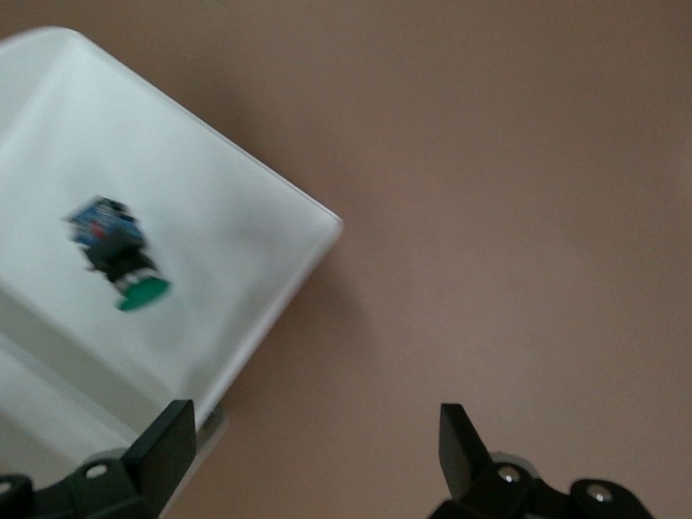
- Tell me how much more distant point (x=413, y=204) is than the button at pixel (x=122, y=260). Report lengths in mm. Roughly is fine.
- approx. 90 mm
- Which is the far one, point (x=330, y=409) or point (x=122, y=384)?
- point (x=330, y=409)
- Report the depth value at point (x=403, y=290). Report lengths in mm. Roughly is fine.
- approx. 391 mm
- From the camera, how far is point (x=496, y=253)? Report lengths in mm. Roughly is fine.
- approx. 387 mm
- Estimate how far from the lens point (x=361, y=56) is. Report lengths in mm. Roughly is fine.
- approx. 387 mm
- Quick check: how far is point (x=330, y=409) from point (x=361, y=56)? Report lengths in mm. Roughly is fine.
- approx. 332 mm
- Say the depth of point (x=371, y=20). Report lengths in mm. Roughly is fine.
- approx. 386 mm
